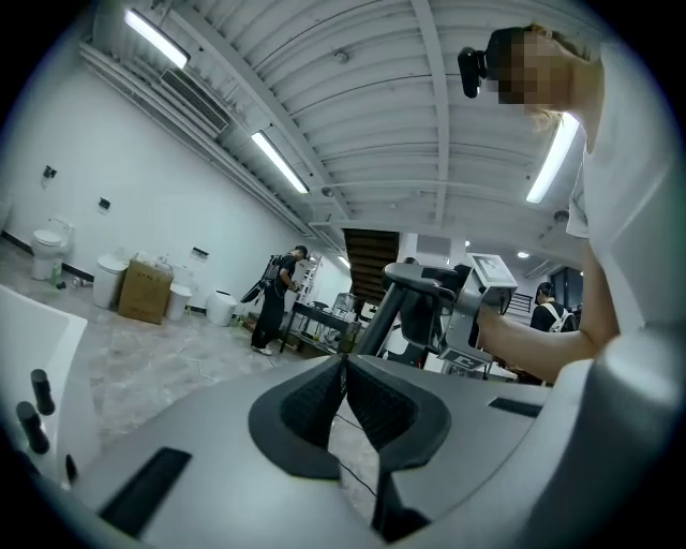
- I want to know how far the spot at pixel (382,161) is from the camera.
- 186.2 cm.
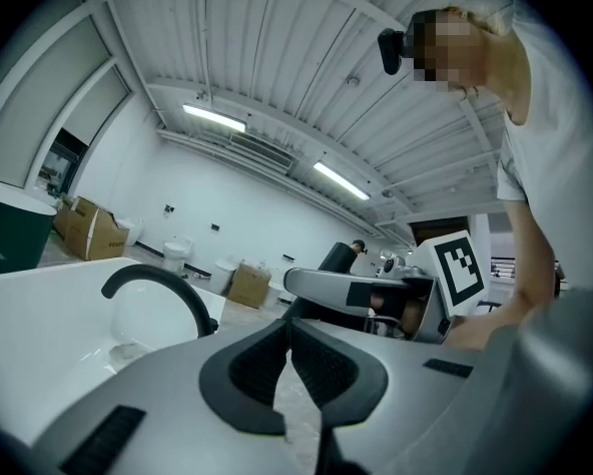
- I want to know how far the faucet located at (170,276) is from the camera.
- 17.2 cm.
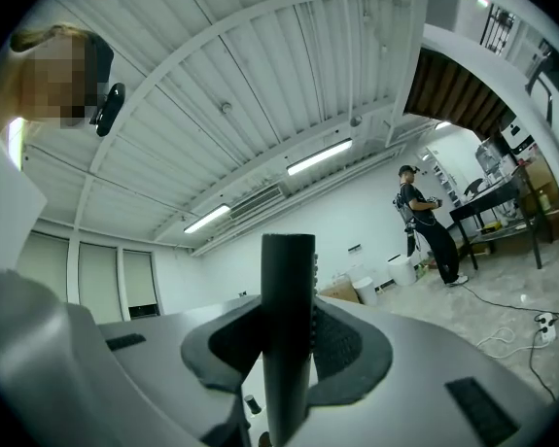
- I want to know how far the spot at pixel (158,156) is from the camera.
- 154.3 cm.
